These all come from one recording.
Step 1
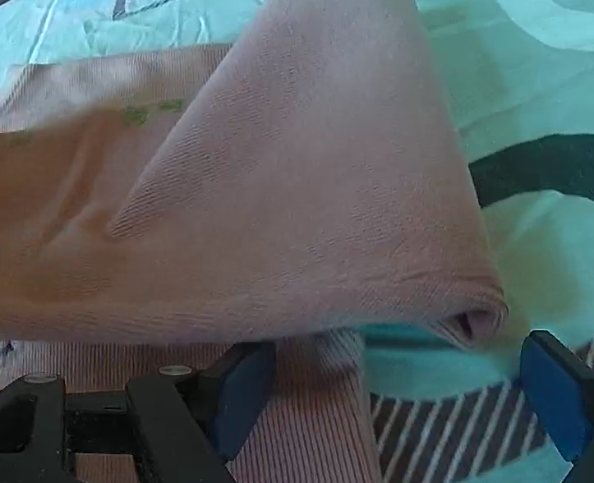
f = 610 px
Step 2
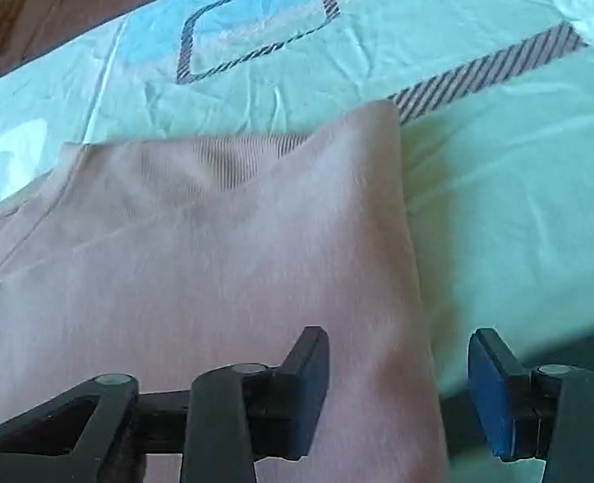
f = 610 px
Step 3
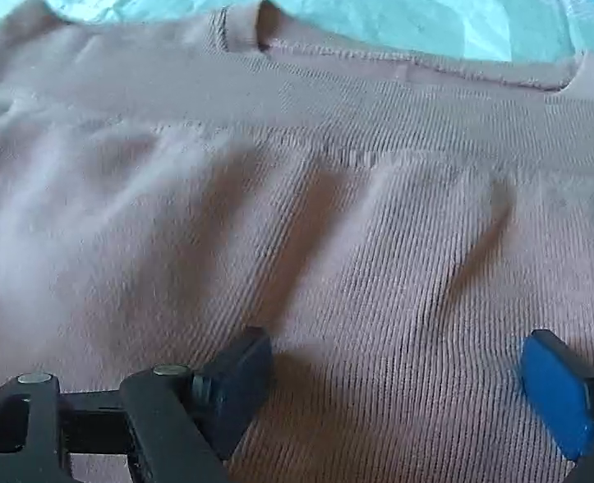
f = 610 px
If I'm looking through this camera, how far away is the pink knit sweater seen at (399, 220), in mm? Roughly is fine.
193 mm
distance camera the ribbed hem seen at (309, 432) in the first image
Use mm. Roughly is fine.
149 mm
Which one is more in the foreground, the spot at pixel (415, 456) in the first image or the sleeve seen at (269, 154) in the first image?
the spot at pixel (415, 456) in the first image
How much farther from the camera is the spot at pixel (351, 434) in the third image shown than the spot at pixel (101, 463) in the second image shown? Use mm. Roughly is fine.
72 mm
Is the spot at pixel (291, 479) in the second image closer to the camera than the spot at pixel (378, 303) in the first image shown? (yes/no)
no
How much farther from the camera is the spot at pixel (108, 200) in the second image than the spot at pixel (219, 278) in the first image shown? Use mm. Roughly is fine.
133 mm
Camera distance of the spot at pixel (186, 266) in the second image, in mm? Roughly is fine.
237 mm
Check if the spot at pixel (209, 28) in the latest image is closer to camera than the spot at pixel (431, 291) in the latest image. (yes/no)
no
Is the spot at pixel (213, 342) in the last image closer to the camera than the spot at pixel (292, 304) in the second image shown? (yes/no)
yes
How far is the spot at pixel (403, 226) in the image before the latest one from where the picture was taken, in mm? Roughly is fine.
209 mm
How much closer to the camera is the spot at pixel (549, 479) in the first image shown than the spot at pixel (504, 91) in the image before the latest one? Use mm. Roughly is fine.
114 mm
